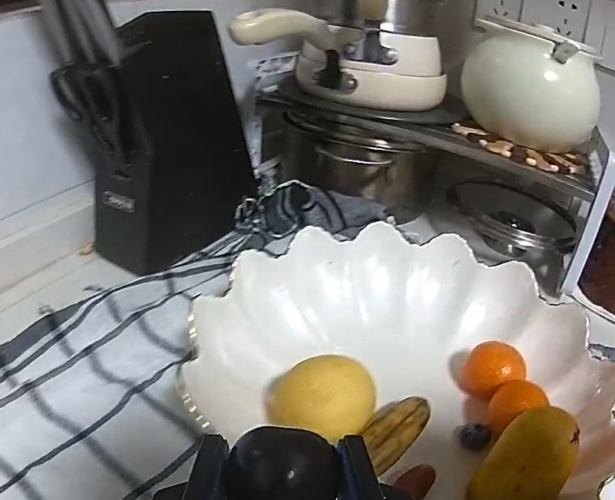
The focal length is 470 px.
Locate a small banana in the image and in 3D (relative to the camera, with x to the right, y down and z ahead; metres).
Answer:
[395,422], at (0.052, 0.098, 0.256)

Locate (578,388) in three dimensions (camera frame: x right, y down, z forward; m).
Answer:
(0.193, 0.089, 0.283)

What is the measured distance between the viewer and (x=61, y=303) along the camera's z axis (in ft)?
1.234

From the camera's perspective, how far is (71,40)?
318 mm

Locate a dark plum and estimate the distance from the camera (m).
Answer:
(282, 479), 0.098 m

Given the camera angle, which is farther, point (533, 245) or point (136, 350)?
point (533, 245)

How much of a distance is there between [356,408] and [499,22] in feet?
1.323

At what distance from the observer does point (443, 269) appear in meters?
0.381

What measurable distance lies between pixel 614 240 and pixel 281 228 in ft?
1.150

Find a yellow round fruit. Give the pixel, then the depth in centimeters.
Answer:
(323, 395), 24.7 centimeters

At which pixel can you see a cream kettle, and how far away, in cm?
[529,95], 41.9 cm

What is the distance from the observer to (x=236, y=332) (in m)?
0.304

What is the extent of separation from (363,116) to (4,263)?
38.4 centimetres

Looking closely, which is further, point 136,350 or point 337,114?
point 337,114

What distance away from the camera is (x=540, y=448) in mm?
215

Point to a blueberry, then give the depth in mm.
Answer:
[474,436], 270 mm

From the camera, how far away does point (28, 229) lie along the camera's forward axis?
39.7 cm

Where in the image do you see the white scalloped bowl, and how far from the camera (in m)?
(364, 299), 0.374 m

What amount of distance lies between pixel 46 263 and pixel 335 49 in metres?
0.360

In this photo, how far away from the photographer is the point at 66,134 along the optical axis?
16.15 inches

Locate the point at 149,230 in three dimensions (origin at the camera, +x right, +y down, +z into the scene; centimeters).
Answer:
(-13.6, -2.0, 39.3)

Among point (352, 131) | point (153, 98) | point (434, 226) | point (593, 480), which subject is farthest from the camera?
point (434, 226)

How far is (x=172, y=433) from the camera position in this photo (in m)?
0.275
